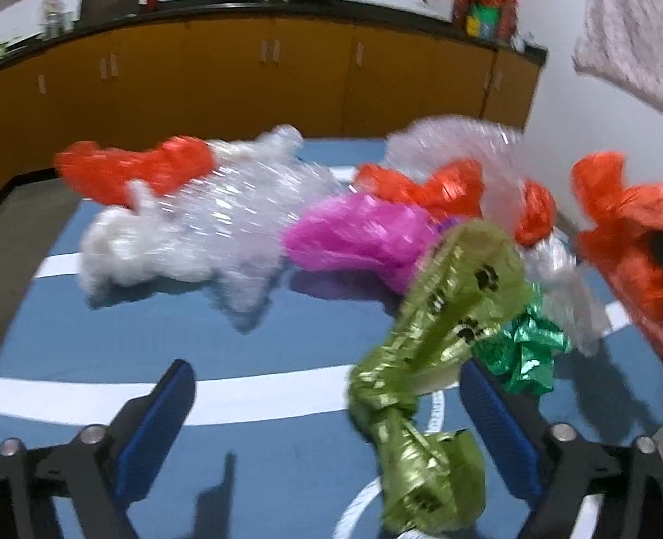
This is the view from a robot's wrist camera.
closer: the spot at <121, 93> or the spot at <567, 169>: spot at <121, 93>
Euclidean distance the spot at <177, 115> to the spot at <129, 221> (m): 1.5
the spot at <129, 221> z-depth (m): 0.2
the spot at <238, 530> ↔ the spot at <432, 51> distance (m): 1.8
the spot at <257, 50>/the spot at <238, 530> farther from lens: spot at <257, 50>
